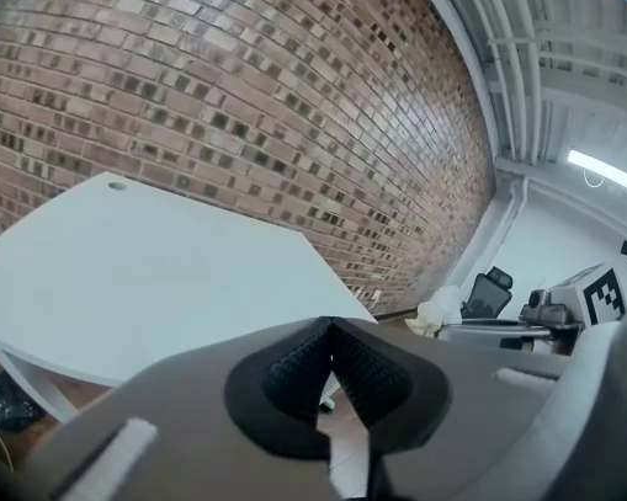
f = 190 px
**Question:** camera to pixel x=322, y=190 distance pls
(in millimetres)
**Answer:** around 802 millimetres

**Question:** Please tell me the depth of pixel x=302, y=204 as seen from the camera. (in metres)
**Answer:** around 0.800 metres

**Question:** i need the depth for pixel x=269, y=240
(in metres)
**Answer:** around 0.623 metres

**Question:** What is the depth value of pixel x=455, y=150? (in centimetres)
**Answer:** around 110.7 centimetres

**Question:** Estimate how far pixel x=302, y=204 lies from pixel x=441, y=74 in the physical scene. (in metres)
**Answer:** around 1.222 metres

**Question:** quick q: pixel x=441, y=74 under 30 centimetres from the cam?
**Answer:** no

